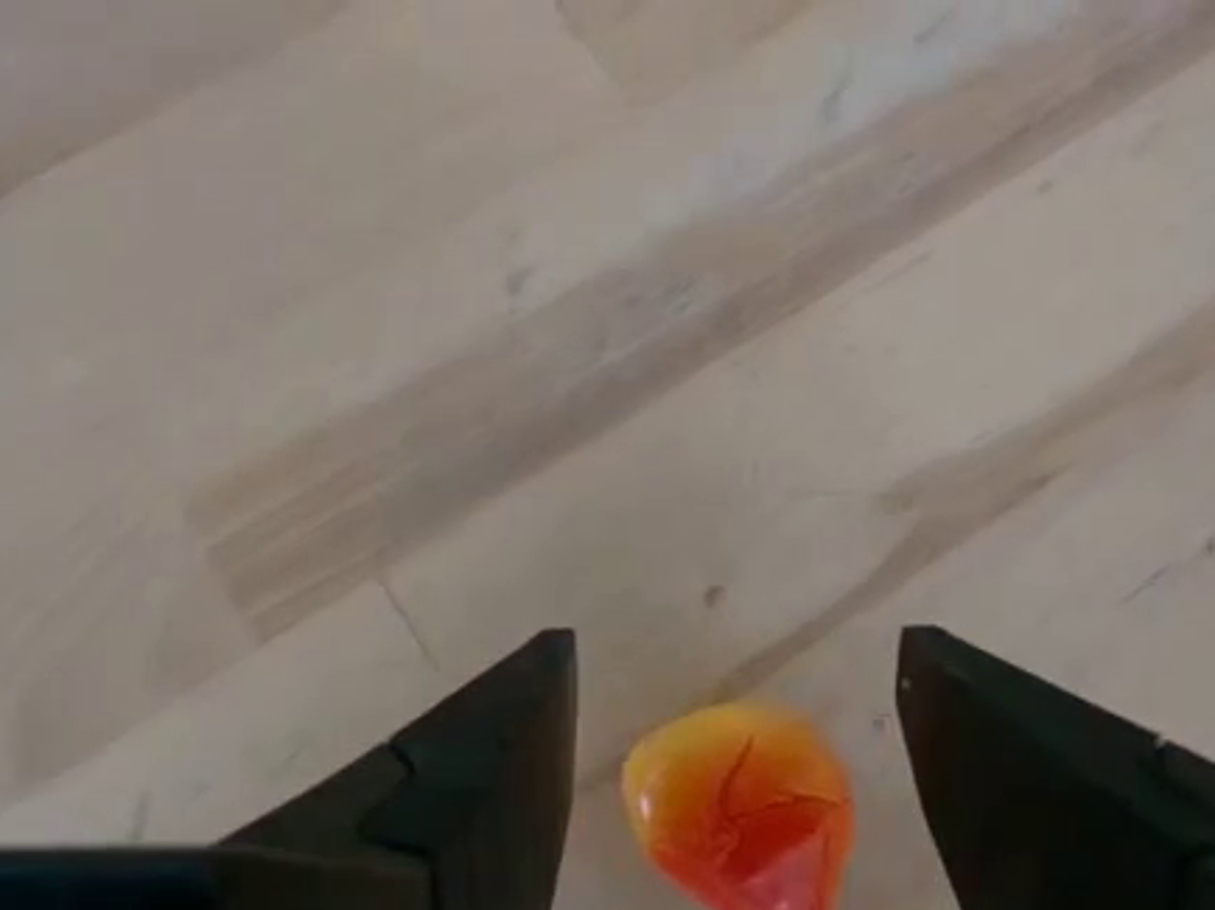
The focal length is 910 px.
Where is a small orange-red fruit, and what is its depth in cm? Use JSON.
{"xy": [740, 819], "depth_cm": 11.4}
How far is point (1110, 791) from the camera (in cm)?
6.5
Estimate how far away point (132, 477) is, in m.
0.146
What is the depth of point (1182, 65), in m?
0.166
